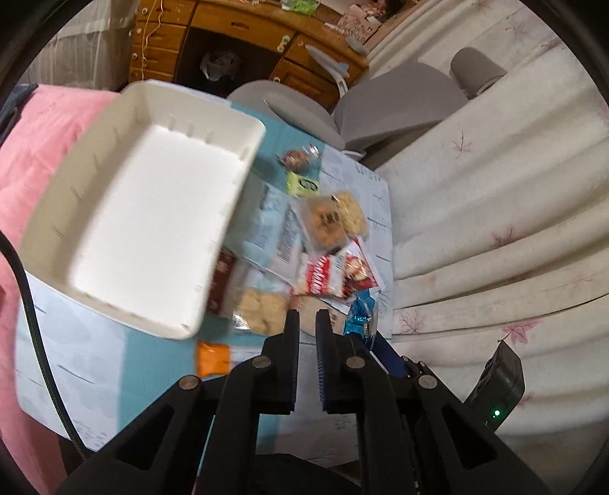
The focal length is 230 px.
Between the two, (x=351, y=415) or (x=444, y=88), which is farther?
(x=444, y=88)

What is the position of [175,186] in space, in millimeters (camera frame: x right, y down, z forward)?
(-192, -108, 302)

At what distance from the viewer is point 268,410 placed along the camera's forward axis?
0.063 meters

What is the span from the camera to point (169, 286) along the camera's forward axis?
26.7cm

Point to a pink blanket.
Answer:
(38, 145)

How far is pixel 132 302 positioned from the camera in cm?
23.6

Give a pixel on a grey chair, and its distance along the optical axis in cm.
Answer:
[396,103], 54.4 cm

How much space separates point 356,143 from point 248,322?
56.3 centimetres

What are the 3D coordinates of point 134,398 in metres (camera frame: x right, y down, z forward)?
(-0.214, 0.179, 0.200)

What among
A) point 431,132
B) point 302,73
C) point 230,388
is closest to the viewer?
point 230,388

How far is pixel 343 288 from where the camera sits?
12.83 inches

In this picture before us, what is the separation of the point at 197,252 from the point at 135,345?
0.154 metres

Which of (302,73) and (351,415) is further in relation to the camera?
(302,73)

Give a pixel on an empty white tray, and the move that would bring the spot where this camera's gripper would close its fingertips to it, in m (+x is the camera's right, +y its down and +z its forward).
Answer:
[152,221], offset (-0.209, -0.086, 0.144)

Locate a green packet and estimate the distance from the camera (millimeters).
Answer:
(303, 185), 394 millimeters

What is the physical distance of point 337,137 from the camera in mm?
522

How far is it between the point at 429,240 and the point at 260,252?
33.6 cm

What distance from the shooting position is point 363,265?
353 mm

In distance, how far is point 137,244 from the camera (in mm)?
257

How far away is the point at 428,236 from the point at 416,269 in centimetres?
7.2

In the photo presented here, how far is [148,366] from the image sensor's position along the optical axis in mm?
225
